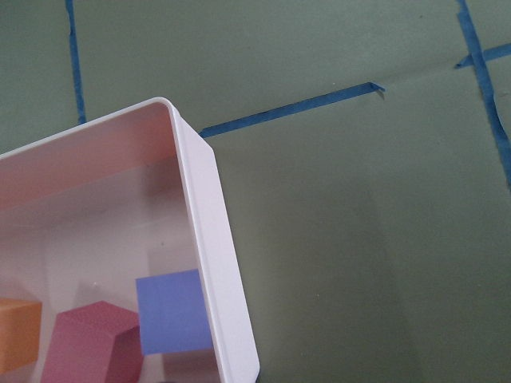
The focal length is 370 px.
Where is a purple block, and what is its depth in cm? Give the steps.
Pixel: (174, 326)
Opposite edges: (165, 275), (178, 351)
Size in the image = sqrt((178 - 165)**2 + (351 - 275)**2) = 77 px
Physical size ~ 5.9 cm
Distance from the camera = focal length * physical size / size in the image = 370 * 5.9 / 77 = 28.4 cm
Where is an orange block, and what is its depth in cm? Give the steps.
Pixel: (20, 315)
Opposite edges: (20, 300), (20, 366)
Size in the image = 366 - 300 = 66 px
Physical size ~ 6.5 cm
Distance from the camera = focal length * physical size / size in the image = 370 * 6.5 / 66 = 36.4 cm
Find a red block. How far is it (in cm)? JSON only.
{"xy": [94, 346], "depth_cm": 30.6}
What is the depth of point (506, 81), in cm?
31.4
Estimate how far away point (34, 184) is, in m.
0.38
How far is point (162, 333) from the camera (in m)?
0.29
